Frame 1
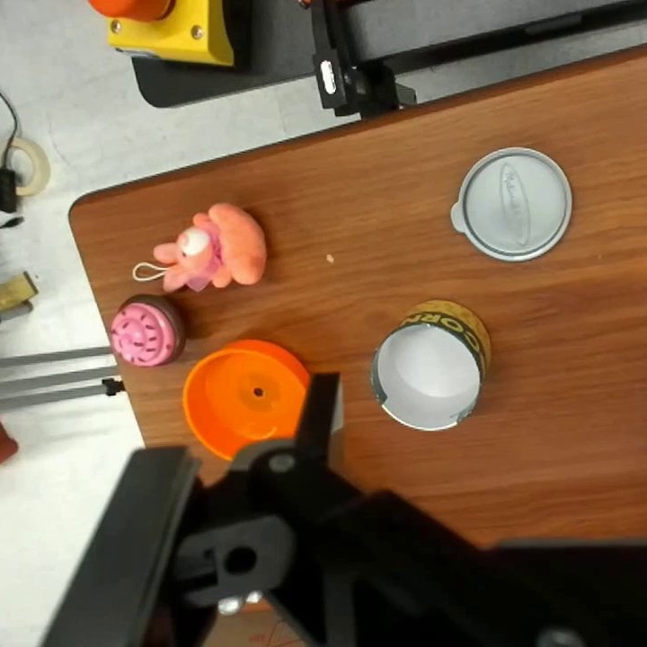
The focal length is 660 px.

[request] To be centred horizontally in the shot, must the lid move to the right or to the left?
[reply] left
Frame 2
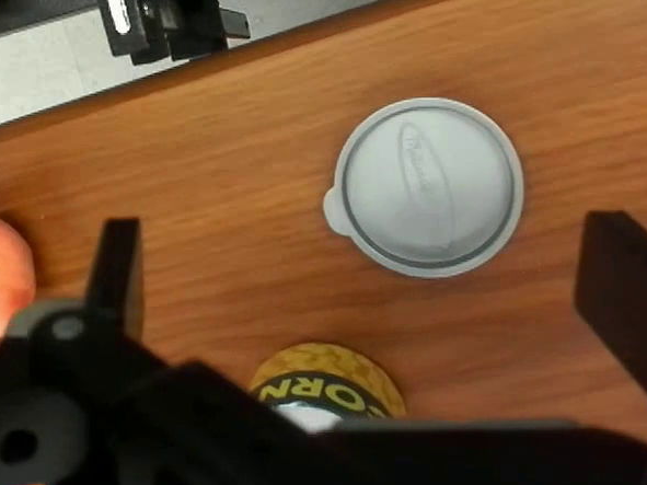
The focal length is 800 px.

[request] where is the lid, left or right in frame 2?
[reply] right
